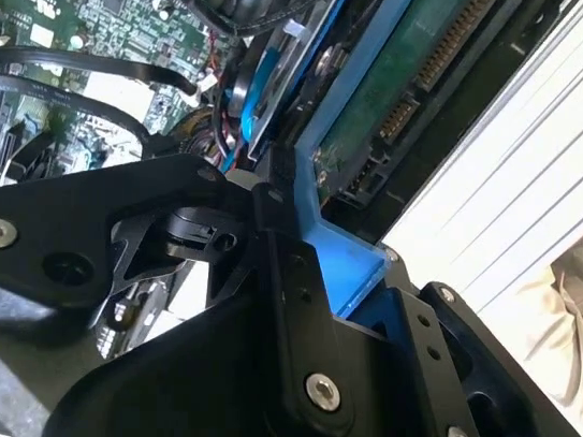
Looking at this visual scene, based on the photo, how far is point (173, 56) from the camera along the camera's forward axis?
29.8cm

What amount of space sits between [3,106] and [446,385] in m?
0.357

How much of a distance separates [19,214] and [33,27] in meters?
0.284

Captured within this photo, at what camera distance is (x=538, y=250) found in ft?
1.424

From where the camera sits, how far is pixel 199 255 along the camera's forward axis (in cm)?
10.6

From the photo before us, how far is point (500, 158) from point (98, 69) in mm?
330

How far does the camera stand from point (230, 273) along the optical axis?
107 mm

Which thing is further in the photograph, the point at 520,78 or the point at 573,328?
the point at 573,328

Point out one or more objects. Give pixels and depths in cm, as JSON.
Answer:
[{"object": "disk", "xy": [423, 64], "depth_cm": 11.9}]

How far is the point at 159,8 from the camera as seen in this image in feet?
0.920

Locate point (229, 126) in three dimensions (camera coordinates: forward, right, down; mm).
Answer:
(249, -37, -54)

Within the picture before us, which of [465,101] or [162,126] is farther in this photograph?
[162,126]

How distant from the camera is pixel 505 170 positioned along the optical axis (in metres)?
0.379

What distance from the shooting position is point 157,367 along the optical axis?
6.3cm

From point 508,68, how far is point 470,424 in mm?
88

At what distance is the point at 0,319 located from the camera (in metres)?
0.062

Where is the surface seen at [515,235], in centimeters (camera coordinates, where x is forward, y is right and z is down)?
(42.2, 22.4, 1.7)

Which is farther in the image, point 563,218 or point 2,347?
point 563,218
